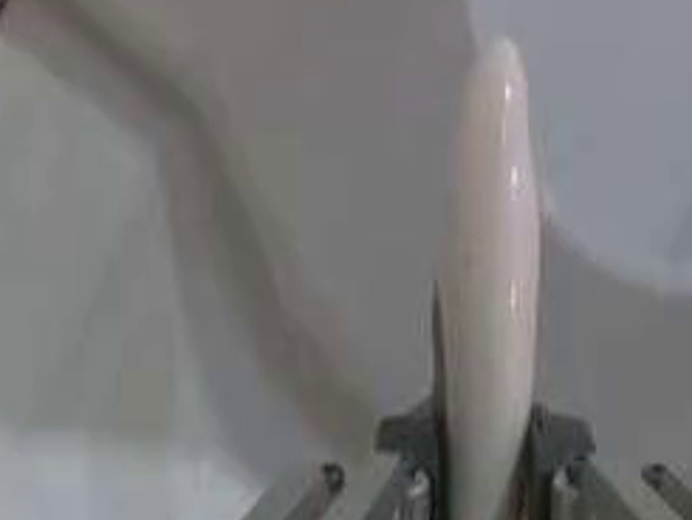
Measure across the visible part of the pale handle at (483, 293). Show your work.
Physical span ≈ 2.1 cm
Edge pixels: (436, 291), (537, 296)
Span in the image = sqrt((537 - 436)^2 + (296 - 291)^2) = 101 px
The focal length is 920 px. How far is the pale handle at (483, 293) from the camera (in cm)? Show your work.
Depth = focal length * physical span / span in the image = 920 * 2.1 / 101 = 19.1 cm
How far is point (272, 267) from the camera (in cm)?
27.0
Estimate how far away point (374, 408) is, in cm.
29.0
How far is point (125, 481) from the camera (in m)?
0.262
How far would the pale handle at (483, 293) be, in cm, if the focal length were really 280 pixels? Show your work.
Depth = focal length * physical span / span in the image = 280 * 2.1 / 101 = 5.8 cm
